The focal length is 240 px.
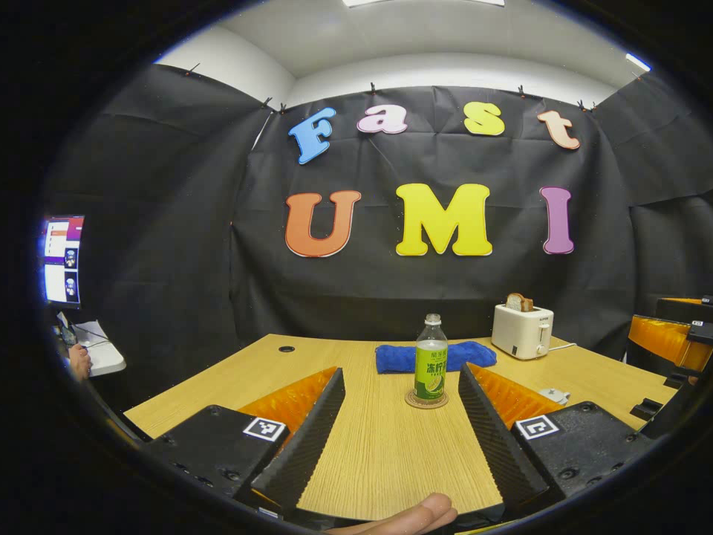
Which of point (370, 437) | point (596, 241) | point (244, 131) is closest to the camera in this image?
point (370, 437)

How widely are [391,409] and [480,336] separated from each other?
0.534 m

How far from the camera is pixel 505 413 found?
0.247 feet

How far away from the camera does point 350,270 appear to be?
813 millimetres

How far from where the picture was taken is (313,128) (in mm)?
905

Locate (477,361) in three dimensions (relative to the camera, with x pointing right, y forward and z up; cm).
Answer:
(30.5, 51.2, -28.0)

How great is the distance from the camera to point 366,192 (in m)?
0.824

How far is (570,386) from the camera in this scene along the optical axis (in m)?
0.295

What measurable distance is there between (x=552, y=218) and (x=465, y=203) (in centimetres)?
35.7

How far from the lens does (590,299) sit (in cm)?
57.3

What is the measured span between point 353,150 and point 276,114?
585 millimetres

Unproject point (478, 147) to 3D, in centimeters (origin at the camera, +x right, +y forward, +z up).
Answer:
(44.7, 72.2, 54.1)

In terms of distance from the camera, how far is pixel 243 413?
3.00 inches

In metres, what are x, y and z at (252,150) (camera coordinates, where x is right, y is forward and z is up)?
(-0.530, 0.943, 0.631)

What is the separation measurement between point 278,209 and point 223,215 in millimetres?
246

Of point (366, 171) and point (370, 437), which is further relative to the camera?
point (366, 171)

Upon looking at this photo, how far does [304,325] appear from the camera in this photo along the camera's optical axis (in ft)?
2.800

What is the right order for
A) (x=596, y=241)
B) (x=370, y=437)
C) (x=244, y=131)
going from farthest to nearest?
(x=244, y=131), (x=596, y=241), (x=370, y=437)

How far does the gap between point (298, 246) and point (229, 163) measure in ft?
1.816

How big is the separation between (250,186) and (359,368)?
913 mm

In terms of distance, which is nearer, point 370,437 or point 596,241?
point 370,437

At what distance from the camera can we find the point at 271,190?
90.6 centimetres

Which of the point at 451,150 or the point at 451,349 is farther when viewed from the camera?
the point at 451,150
